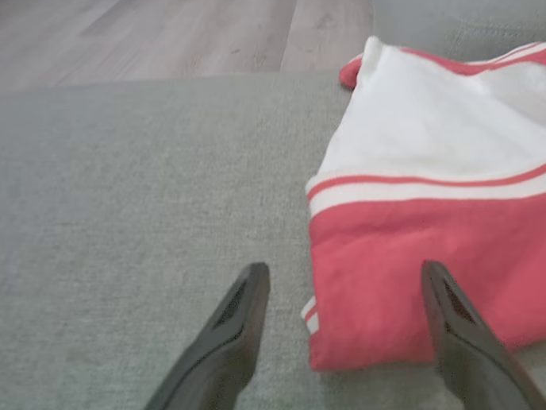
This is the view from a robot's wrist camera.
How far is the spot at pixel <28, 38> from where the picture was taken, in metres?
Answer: About 1.50 m.
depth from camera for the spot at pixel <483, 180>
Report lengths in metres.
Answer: The camera is 0.13 m from the spot at pixel <483, 180>.
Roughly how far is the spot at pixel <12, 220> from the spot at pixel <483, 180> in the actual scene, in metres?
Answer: About 0.20 m apart.
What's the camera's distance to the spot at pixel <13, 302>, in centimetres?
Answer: 15 cm or so.
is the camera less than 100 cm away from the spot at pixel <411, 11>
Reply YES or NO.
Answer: YES
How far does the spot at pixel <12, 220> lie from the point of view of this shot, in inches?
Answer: I'd say 7 in.
